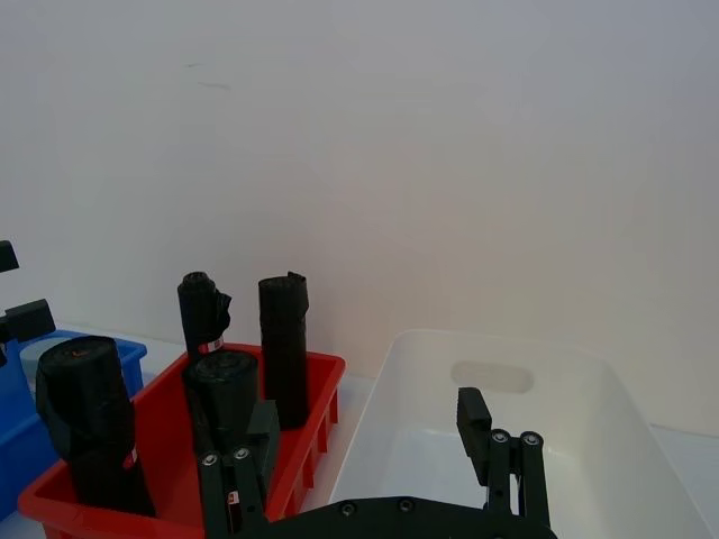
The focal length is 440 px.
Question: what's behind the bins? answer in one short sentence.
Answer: there's a plain, pale wall behind them.

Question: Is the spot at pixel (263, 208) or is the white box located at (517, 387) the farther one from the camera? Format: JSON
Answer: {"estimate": "spot at pixel (263, 208)"}

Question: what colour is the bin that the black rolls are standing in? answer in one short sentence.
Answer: the bin holding the rolls is red.

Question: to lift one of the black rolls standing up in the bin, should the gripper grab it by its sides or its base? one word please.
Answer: sides

